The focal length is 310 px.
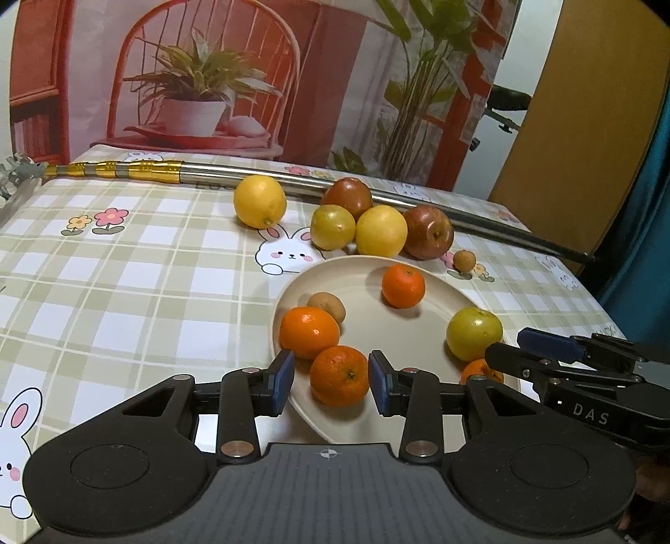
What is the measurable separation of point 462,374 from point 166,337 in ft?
0.683

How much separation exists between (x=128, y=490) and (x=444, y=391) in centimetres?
9.1

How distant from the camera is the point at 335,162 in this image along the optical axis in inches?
27.88

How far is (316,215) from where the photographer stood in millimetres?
298

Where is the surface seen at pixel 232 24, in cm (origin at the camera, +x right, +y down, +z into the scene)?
(-18.9, -50.4, 43.3)

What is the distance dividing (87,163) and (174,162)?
0.142 metres

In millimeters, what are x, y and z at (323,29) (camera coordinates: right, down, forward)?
(-11, -513, 482)

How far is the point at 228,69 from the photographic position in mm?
499

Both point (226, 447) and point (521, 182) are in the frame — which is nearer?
point (226, 447)

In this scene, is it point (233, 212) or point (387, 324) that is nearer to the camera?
point (387, 324)

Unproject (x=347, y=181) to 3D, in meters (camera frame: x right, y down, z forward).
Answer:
(0.020, -0.111, 0.331)

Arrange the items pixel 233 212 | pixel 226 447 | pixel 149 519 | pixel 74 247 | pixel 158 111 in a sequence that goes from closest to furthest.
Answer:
pixel 149 519, pixel 226 447, pixel 74 247, pixel 233 212, pixel 158 111

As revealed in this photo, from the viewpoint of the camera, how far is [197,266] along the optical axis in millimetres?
252

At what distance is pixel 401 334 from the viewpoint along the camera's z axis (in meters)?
0.244

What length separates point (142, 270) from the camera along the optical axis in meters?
0.230

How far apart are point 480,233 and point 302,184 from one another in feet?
0.934

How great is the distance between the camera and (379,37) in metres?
0.511

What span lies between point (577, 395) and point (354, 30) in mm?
699

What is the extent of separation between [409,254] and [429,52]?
1.818 ft

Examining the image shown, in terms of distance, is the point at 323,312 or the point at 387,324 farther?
the point at 387,324

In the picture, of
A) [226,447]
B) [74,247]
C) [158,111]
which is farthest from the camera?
[158,111]

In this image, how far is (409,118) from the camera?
2.160 ft

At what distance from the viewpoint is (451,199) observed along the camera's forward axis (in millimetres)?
559
